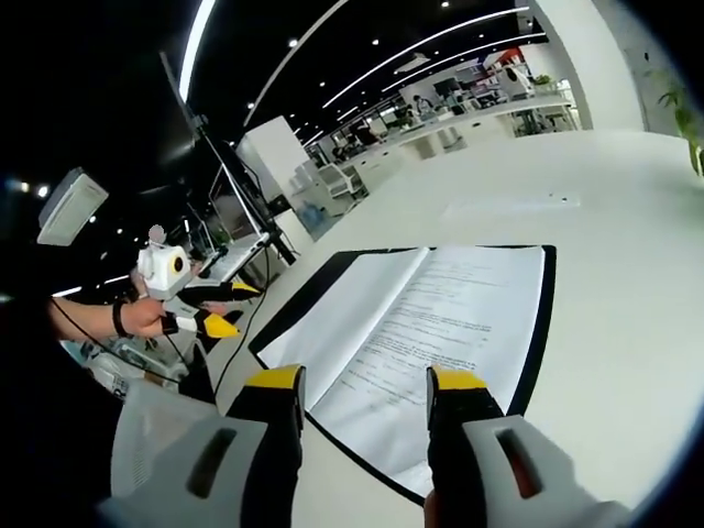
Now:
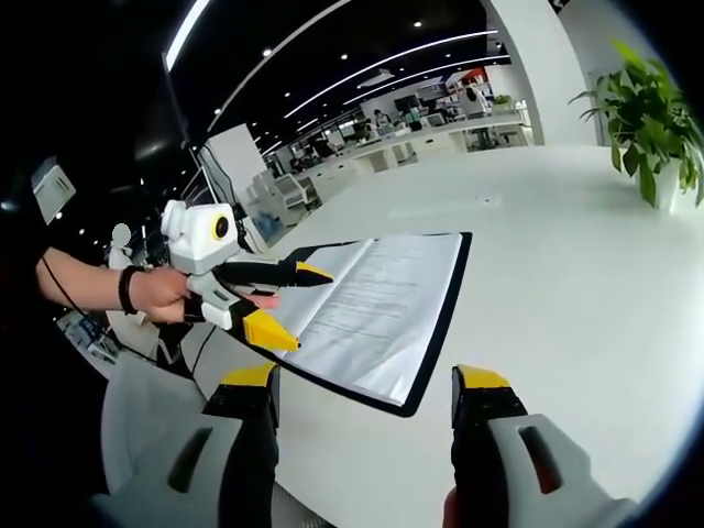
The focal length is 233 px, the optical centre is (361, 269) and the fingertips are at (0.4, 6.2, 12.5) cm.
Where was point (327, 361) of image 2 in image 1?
[364, 433]
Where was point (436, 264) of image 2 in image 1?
[516, 290]
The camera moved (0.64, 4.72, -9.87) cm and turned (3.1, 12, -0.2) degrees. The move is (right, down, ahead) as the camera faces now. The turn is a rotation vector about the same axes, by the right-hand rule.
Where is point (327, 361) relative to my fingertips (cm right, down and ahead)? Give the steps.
In image 1: (364, 433)
Lens distortion: too large to triangulate
Depth ~ 26.5 cm
Right of the camera ~ -4.1 cm
Down from the camera ~ 11.2 cm
Offset = (right, down, depth) - fingertips = (-4.1, 11.2, 26.5) - (0.4, 6.2, 12.5) = (-4.5, 5.0, 14.0) cm
Between the fingers? no
